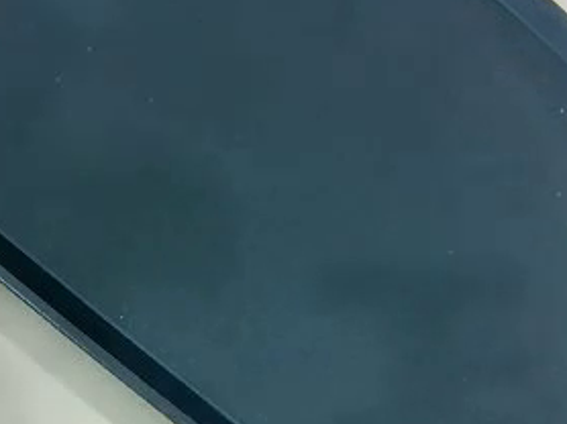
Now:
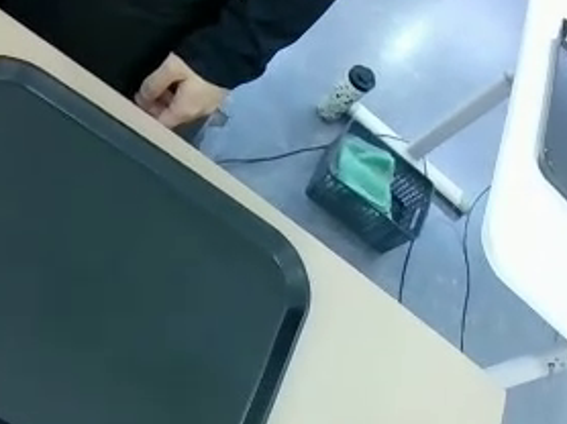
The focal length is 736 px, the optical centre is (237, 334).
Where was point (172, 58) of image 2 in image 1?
out of view
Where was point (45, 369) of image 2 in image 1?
[271, 301]
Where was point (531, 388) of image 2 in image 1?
out of view
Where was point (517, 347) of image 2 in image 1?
out of view
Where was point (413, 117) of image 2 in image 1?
out of view
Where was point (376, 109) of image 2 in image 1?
out of view
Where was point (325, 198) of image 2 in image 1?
out of view
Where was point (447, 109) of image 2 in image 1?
out of view
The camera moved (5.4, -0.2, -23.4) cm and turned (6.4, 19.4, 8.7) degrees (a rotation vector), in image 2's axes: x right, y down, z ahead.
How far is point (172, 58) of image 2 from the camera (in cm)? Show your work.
Same point in image 1: out of view, so can't triangulate
Depth by eye ≈ 67.9 cm
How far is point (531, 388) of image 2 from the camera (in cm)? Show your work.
Same point in image 1: out of view, so can't triangulate
Depth by eye ≈ 209.5 cm
